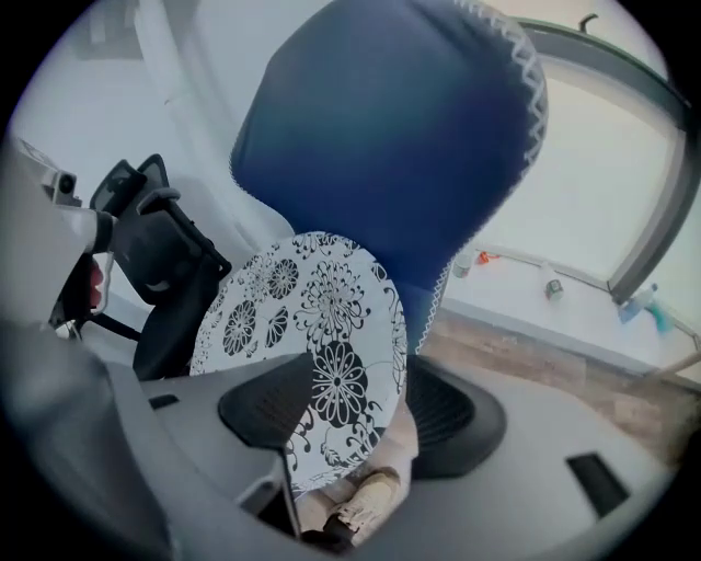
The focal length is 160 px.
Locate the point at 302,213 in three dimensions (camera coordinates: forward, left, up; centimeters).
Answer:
(28.9, 9.5, 11.8)

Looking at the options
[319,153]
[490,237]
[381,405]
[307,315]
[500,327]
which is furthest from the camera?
[490,237]

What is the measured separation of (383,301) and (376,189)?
128 mm

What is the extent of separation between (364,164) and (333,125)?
0.057m

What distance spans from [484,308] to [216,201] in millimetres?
1195

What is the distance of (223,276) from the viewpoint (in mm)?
600

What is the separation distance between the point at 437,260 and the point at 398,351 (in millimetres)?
113

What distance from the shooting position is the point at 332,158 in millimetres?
168

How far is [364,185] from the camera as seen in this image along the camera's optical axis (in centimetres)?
16.7

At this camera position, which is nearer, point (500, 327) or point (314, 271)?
point (314, 271)

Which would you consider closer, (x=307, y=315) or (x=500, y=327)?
(x=307, y=315)

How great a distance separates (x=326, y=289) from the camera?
0.811 feet

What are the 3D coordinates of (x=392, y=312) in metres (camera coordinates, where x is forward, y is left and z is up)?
(0.186, -0.045, -0.042)

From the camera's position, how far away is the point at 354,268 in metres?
0.237

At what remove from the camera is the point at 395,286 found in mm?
239

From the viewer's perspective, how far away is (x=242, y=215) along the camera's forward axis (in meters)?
0.617

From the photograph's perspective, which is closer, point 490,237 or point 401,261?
point 401,261

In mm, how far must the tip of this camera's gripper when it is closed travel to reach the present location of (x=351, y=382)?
91

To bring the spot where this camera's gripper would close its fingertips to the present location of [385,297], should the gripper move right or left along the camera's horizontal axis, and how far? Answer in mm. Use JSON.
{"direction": "right", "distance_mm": 45}

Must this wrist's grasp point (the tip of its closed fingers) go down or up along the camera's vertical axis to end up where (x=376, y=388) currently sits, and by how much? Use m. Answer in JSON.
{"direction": "down", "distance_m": 0.065}

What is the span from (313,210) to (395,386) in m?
0.276

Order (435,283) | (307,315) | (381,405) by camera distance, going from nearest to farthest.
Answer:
(381,405) → (435,283) → (307,315)

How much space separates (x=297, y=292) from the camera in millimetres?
269

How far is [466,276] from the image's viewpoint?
61.2cm

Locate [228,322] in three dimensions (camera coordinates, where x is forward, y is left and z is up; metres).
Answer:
(0.274, 0.249, -0.092)

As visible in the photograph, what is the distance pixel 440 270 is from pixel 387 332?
0.333ft

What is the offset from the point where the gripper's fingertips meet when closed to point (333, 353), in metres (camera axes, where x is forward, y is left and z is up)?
(0.090, 0.019, -0.044)
